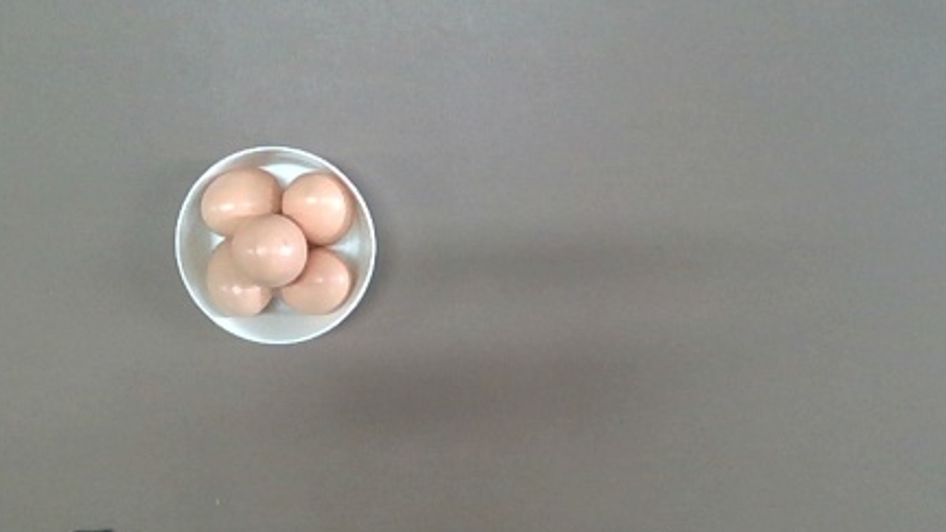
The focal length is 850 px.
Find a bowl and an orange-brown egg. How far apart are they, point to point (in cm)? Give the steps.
Bowl: pixel (279, 322), depth ≈ 52.3 cm
Orange-brown egg: pixel (318, 200), depth ≈ 49.6 cm
Difference in the image plane ≈ 7.9 cm
Depth difference = 52.3 − 49.6 = 2.7 cm
Distance = √(difference in the image plane² + depth difference²) = √(7.9² + 2.7²) = 8.3 cm
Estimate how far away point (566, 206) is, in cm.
54.5
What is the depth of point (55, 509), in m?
0.57
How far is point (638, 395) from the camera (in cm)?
56.5
